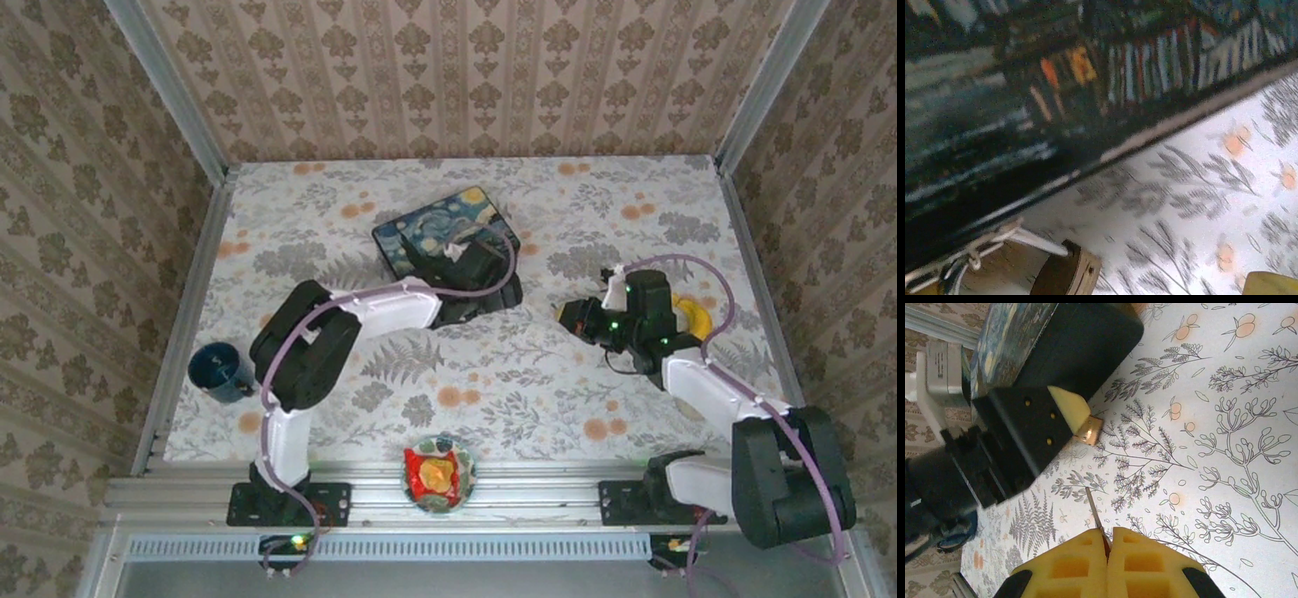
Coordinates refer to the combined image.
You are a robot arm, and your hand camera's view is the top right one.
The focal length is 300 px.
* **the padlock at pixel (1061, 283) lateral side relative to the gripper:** left
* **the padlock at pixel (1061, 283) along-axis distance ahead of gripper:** 15 mm
